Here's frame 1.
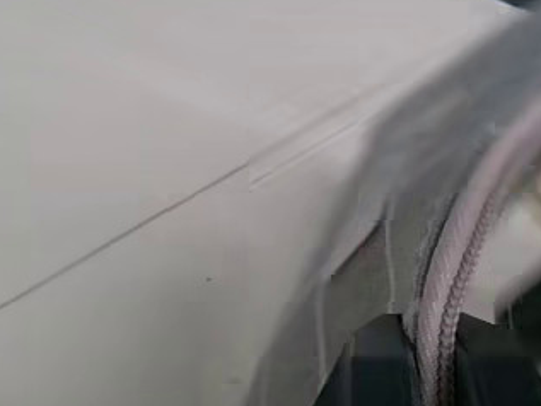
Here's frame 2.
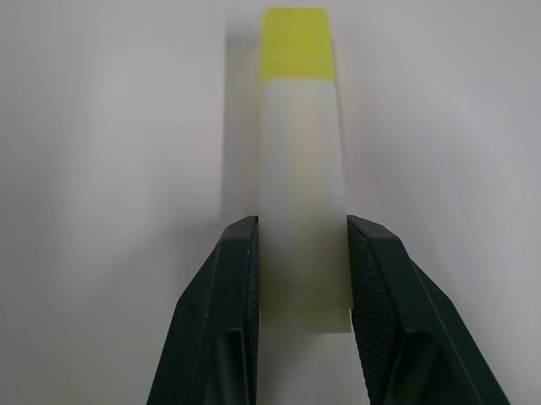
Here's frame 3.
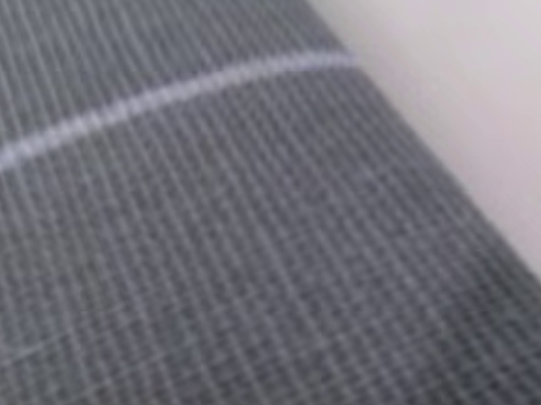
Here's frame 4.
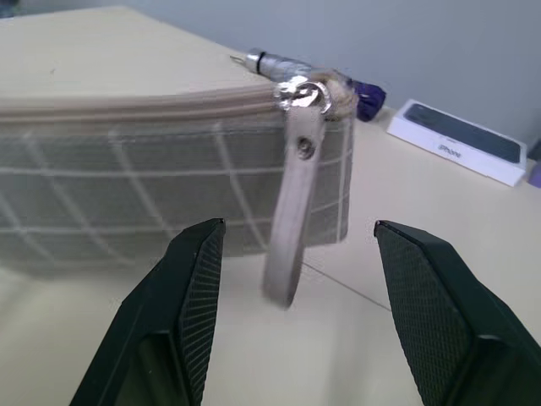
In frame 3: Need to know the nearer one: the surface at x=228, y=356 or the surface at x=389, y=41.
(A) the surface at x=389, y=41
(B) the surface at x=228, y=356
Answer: B
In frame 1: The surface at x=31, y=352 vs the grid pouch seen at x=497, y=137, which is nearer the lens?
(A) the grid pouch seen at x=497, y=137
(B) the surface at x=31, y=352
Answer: A
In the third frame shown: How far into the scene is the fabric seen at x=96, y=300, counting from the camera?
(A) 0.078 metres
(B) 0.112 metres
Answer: A
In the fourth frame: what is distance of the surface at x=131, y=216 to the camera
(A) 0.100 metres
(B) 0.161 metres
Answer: B
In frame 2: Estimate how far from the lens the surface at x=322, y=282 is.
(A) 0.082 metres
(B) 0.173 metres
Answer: A
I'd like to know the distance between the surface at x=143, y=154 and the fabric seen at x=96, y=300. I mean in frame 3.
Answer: 0.019 metres
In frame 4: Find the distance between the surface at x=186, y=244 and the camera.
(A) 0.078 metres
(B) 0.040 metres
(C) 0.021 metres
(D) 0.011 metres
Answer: A
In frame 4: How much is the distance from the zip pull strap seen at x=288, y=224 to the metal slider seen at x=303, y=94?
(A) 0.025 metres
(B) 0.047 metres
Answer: B
